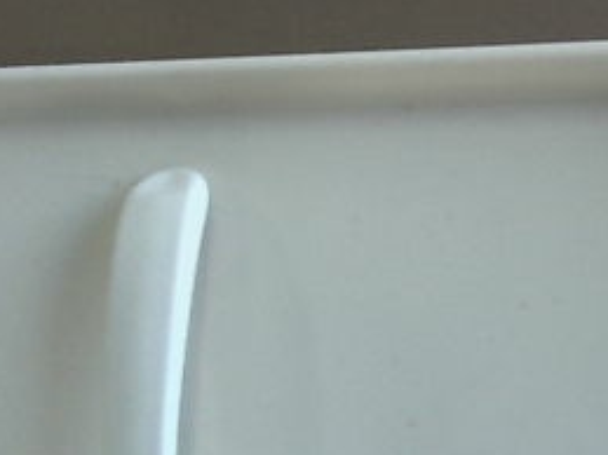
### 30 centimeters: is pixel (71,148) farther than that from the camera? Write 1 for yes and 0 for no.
0

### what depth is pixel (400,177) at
22.0 centimeters

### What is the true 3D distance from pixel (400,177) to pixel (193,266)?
4.7 centimeters

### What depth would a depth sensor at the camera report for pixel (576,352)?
21.2 centimeters

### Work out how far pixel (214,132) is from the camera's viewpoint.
23.0 centimeters

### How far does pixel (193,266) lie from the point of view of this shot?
23.0 centimeters

